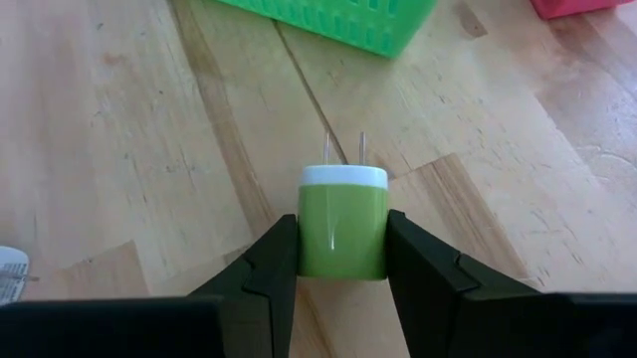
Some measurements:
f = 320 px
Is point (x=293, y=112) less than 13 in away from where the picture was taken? yes
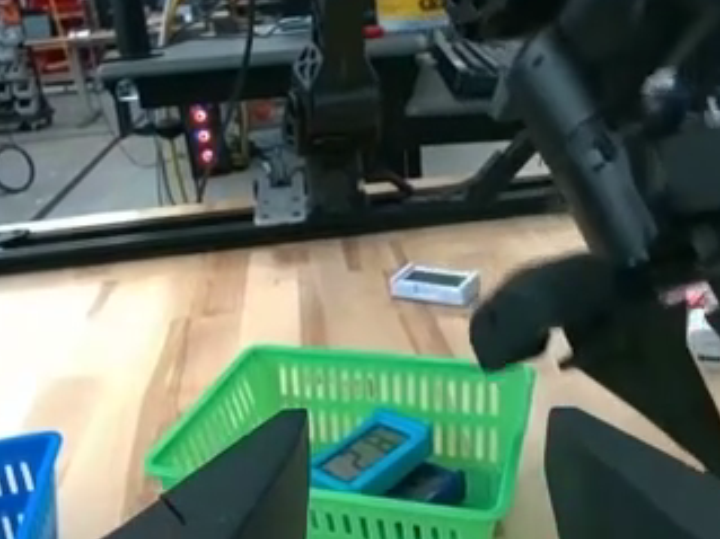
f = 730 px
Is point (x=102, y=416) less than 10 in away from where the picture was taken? no
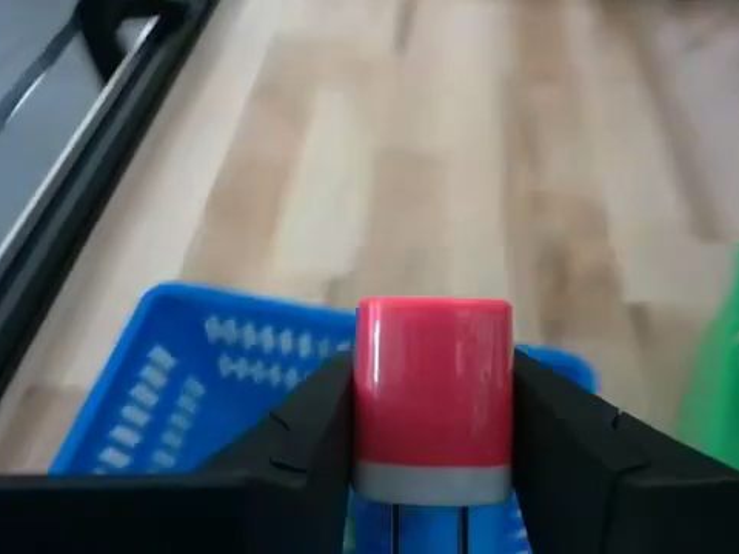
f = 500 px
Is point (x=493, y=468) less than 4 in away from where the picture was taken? yes
